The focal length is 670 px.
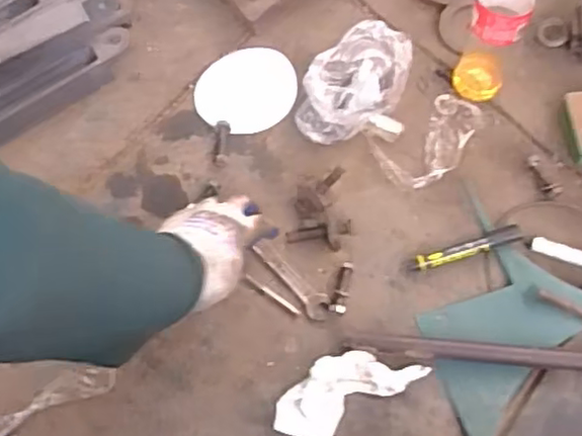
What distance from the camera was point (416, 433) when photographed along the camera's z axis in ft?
2.282

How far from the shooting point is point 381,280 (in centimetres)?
75.4

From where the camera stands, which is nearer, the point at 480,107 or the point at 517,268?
the point at 517,268

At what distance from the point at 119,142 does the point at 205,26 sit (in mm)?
201

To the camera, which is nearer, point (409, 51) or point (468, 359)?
point (468, 359)

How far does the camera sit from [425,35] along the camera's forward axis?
0.869 m

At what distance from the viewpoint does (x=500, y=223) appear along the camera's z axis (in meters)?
0.773

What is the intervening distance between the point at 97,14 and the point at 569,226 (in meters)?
0.631

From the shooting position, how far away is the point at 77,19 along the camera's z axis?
831 millimetres

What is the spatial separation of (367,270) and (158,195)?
0.264 metres

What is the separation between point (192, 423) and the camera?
72.0 centimetres

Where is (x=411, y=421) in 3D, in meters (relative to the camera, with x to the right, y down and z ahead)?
(0.123, 0.206, 0.700)

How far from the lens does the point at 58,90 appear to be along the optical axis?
852mm

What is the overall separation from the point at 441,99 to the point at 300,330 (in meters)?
0.335

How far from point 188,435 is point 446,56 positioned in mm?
542

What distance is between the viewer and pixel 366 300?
749 mm

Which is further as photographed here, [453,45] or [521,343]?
[453,45]

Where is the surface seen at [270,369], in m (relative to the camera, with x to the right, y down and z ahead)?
(-0.021, 0.160, 0.729)

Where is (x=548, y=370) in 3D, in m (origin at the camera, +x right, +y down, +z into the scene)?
(0.262, 0.155, 0.690)

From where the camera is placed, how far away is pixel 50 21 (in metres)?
0.844

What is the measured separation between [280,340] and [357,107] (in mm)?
279
